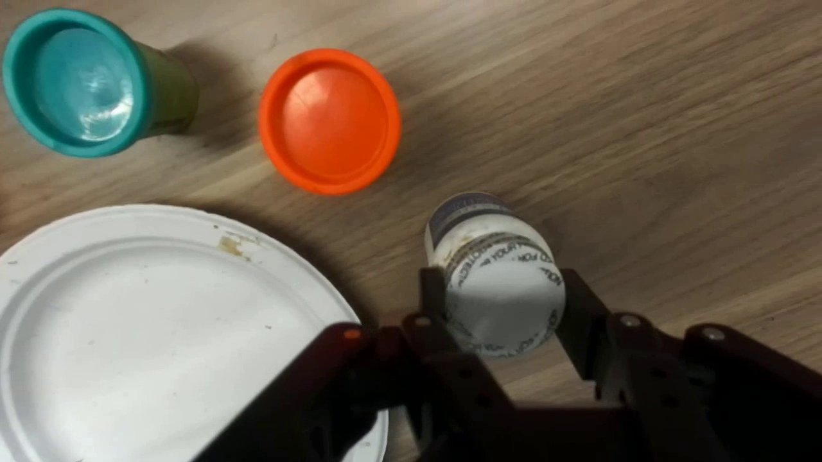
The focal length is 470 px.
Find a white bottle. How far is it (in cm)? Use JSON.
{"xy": [489, 251], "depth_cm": 15.0}
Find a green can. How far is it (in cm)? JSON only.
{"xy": [101, 92], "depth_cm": 17.1}
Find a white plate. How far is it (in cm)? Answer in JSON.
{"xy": [164, 307], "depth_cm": 24.3}
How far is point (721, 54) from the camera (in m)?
0.208
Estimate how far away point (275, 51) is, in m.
0.213
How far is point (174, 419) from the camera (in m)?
0.261
